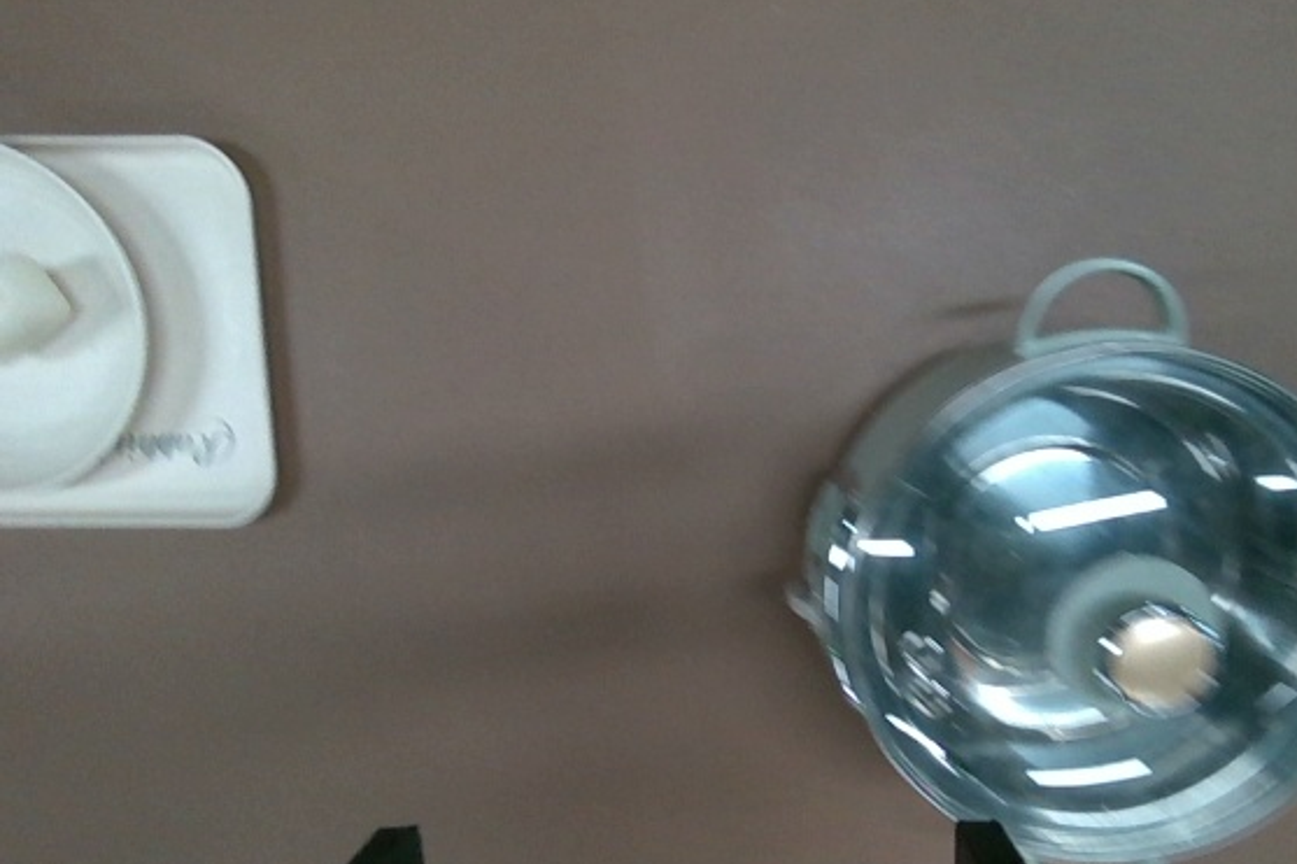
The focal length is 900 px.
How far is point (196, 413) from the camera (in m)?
0.522
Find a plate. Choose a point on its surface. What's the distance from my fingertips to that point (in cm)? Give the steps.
Where the fingertips would meet: pixel (691, 839), depth ~ 16.4 cm
Plate: pixel (71, 392), depth ~ 52.1 cm
Forward = object depth - fingertip depth = 52.1 - 16.4 = 35.7 cm
Right of the fingertips ~ -38.6 cm
Down from the fingertips ~ -12.9 cm
Total distance = sqrt(forward**2 + right**2 + down**2) = sqrt(35.7**2 + (-38.6)**2 + (-12.9)**2) = 54.1 cm
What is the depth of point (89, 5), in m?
0.483
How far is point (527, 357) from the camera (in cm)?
51.3
